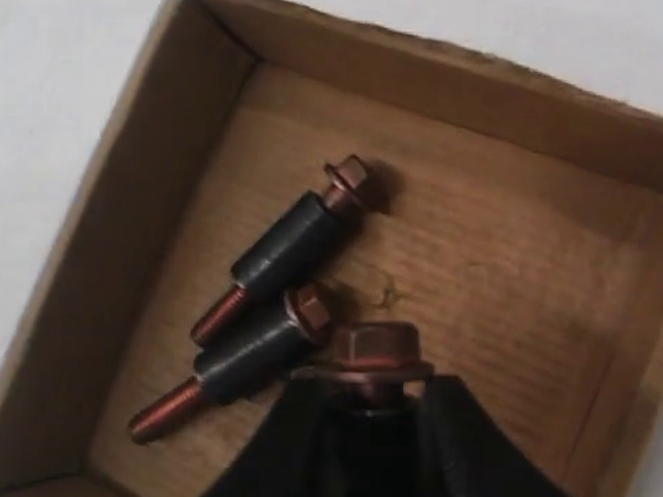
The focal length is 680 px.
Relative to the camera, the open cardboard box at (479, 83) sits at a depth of seven inches.
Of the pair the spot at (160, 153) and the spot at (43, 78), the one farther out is the spot at (43, 78).
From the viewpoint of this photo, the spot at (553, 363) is seven inches away.
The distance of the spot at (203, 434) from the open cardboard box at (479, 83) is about five inches.
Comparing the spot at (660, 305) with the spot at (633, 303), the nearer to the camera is the spot at (660, 305).
